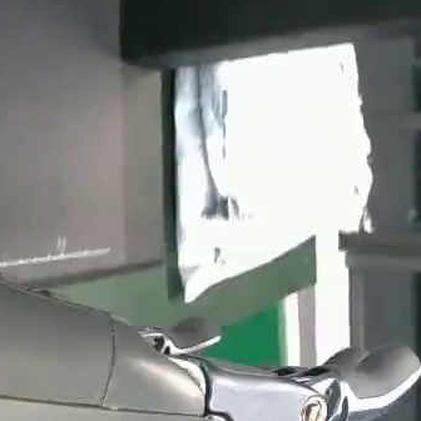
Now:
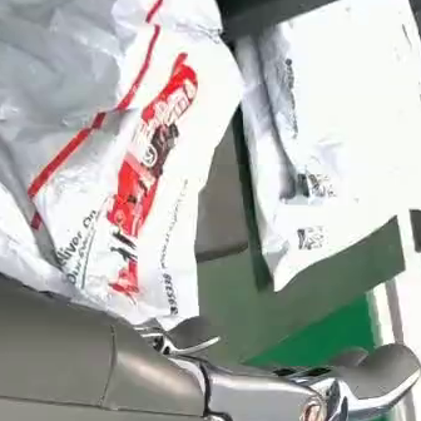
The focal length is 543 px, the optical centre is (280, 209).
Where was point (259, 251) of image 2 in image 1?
[175, 263]
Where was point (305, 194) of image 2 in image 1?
[224, 215]
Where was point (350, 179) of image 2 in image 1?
[268, 204]
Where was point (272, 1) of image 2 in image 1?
[218, 46]
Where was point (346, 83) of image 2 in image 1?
[279, 114]
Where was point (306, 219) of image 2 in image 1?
[223, 238]
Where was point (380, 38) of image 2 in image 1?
[318, 72]
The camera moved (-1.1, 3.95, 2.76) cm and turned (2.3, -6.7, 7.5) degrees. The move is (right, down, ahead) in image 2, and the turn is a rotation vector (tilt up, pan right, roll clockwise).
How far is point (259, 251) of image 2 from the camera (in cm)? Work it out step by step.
In image 1: (175, 263)
Lens distortion: small
Corrected for the turn = (175, 263) rotated by (-2.3, 6.7, -7.5) degrees = (248, 293)
Parallax in y = 293 - 251 = 42 px
Pixels from centre = 293 - 209 = 84 px
Depth = (focal length · move down - pixels from centre · move ahead) / parallax = (543 · 3.95 - 84 · 2.76) / 42 = (2144.85 - 231.84) / 42 = 1913.01 / 42 = 45.5 cm
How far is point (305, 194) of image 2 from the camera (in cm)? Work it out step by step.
In image 1: (224, 215)
Lens distortion: small
Corrected for the turn = (224, 215) rotated by (-2.3, 6.7, -7.5) degrees = (290, 240)
Parallax in y = 240 - 194 = 46 px
Pixels from centre = 240 - 209 = 31 px
Depth = (focal length · move down - pixels from centre · move ahead) / parallax = (543 · 3.95 - 31 · 2.76) / 46 = (2144.85 - 85.56) / 46 = 2059.29 / 46 = 44.8 cm
